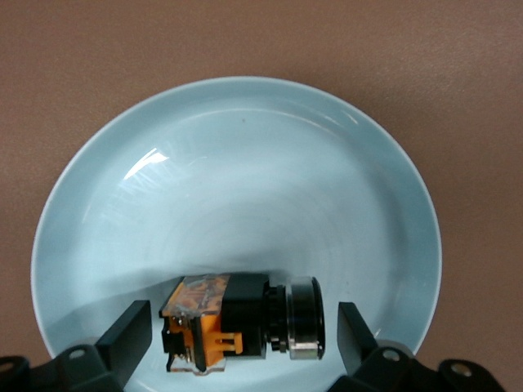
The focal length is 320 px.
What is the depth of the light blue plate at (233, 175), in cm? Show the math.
Real span ≈ 17.7 cm
Opposite edges: (37, 234), (439, 234)
Span in pixels = 439 − 37 = 402 px
Distance = focal length × real span / span in pixels = 320 × 17.7 / 402 = 14.1 cm
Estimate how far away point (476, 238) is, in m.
0.172
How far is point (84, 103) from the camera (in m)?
0.140
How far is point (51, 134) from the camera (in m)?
0.141
